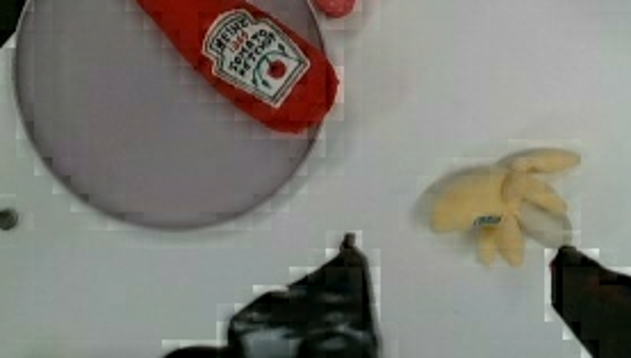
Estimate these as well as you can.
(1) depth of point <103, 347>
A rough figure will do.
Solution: Roughly 57 cm.
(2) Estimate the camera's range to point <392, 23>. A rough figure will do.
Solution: Roughly 57 cm.
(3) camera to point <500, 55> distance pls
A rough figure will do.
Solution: Roughly 57 cm.
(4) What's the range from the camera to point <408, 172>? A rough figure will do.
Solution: Roughly 57 cm.
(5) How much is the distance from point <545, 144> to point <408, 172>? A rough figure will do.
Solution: Roughly 12 cm.
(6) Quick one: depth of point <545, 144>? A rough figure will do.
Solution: Roughly 58 cm.
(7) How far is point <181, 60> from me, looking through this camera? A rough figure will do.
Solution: Roughly 57 cm.
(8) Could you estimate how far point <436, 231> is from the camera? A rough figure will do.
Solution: Roughly 57 cm.
